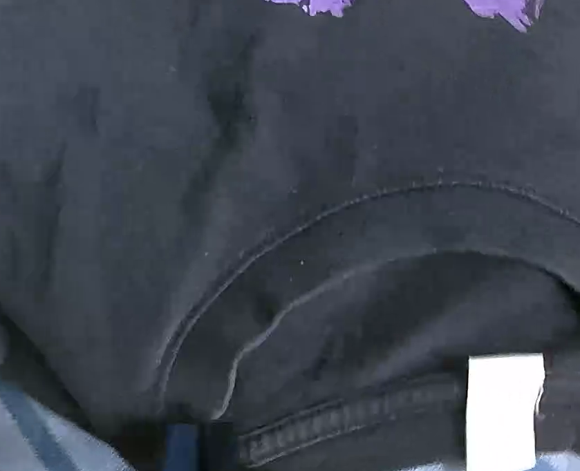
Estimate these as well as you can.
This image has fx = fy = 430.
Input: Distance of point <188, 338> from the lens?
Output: roughly 0.117 m
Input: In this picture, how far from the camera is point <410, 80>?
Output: roughly 0.119 m
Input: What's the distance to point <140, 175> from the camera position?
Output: roughly 0.130 m
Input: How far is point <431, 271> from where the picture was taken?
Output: roughly 0.112 m
